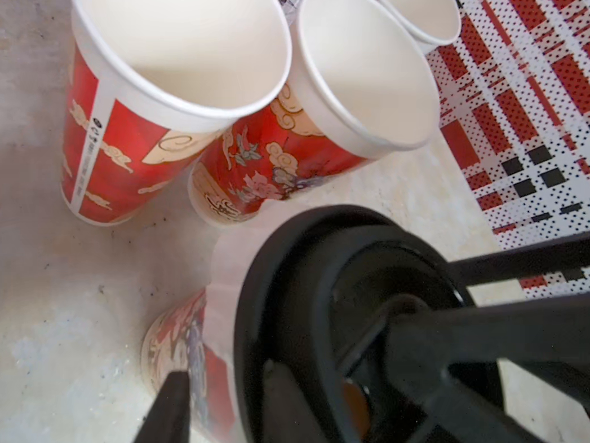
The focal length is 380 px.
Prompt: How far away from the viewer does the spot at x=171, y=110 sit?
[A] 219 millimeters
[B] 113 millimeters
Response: B

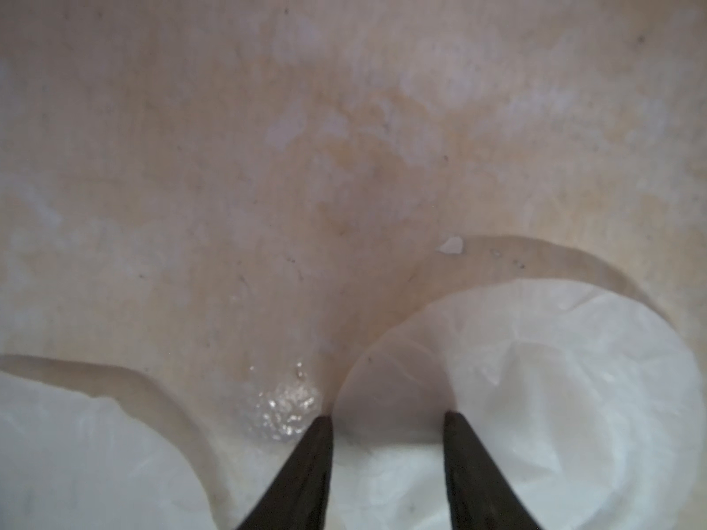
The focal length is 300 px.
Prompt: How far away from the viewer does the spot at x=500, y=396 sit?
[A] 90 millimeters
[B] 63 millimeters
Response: A

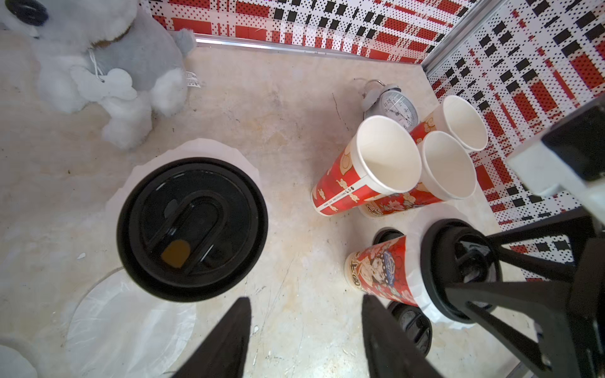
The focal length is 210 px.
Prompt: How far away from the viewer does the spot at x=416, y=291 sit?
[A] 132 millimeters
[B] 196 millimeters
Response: B

